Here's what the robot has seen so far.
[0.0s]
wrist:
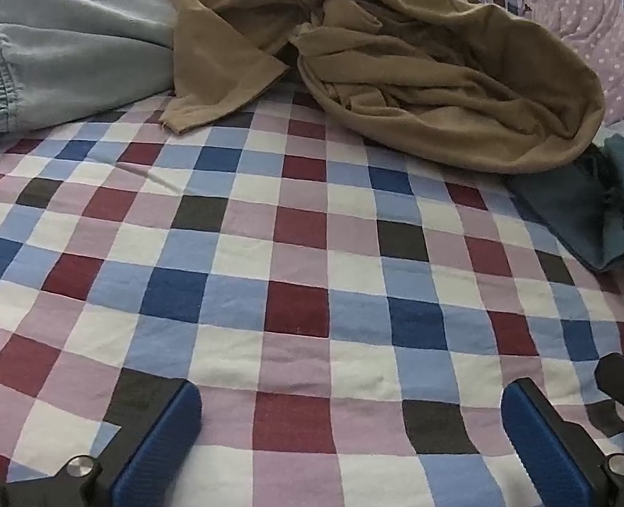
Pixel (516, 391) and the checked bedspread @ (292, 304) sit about 3.5 inches from each other.
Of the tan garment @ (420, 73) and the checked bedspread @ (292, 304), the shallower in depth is the checked bedspread.
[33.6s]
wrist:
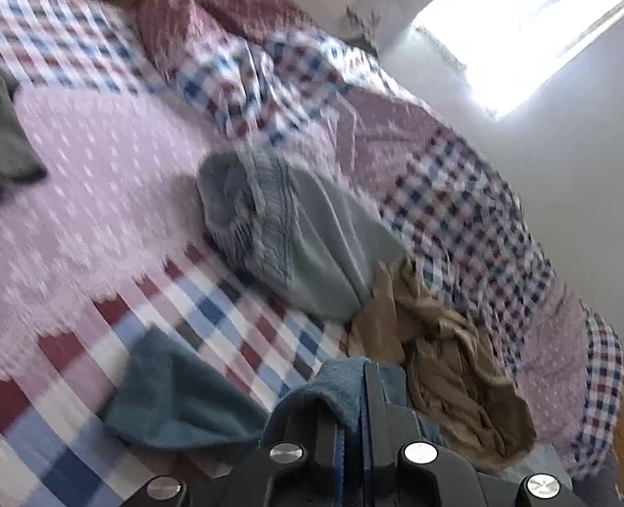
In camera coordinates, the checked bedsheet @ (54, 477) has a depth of 5.1 inches.
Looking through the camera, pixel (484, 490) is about 2.4 inches away.
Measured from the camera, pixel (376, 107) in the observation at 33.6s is 33.0 inches away.
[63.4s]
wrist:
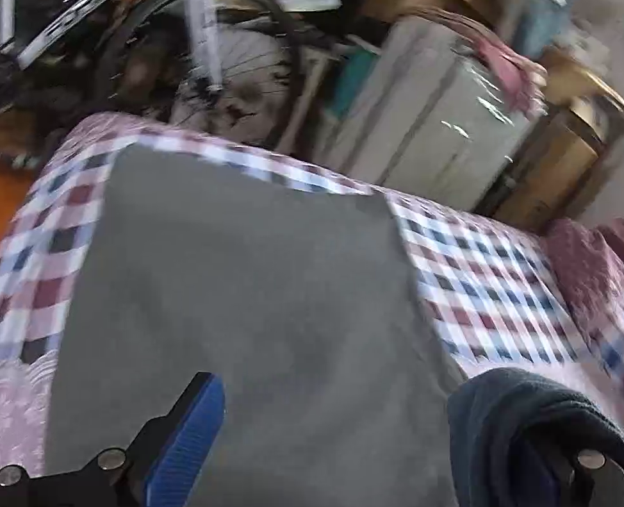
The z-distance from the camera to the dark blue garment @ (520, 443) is 3.1 inches.
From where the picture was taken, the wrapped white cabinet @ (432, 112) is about 35.6 inches away.
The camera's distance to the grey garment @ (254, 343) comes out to 8.4 inches.
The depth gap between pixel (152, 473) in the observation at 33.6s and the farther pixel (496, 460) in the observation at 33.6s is 11.3 inches.
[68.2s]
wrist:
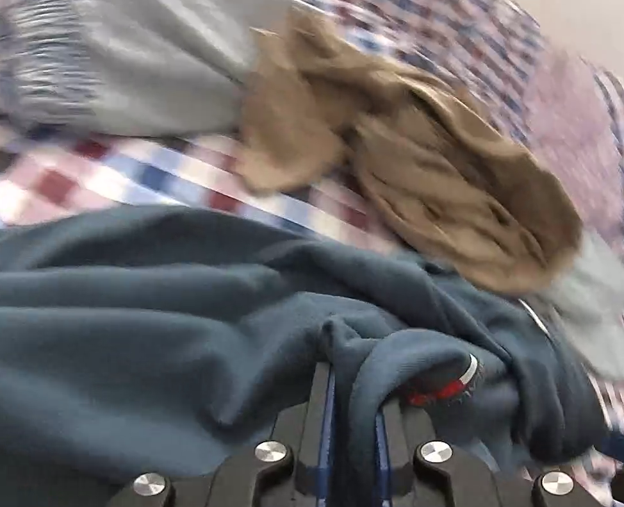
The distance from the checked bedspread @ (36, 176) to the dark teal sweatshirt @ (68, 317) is 4.8 inches.
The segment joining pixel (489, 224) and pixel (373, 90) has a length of 6.1 inches.
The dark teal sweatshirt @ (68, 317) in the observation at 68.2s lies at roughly 4.7 inches from the camera.
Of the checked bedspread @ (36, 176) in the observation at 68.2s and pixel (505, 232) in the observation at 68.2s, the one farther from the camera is pixel (505, 232) in the observation at 68.2s.
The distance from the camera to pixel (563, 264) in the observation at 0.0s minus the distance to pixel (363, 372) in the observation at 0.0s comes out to 2.7 inches.
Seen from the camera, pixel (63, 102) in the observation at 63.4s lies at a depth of 36.7 inches.
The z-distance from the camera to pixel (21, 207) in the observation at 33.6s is 7.8 inches.
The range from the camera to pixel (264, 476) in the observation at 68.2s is 2.7 inches.
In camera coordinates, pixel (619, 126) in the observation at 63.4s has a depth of 39.2 inches.
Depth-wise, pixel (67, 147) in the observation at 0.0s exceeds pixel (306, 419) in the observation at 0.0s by 3.9 inches.
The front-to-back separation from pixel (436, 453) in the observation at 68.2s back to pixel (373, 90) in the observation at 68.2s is 8.9 inches.
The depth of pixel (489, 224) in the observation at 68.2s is 12.9 inches.
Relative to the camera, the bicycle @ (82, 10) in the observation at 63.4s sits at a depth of 29.1 inches.
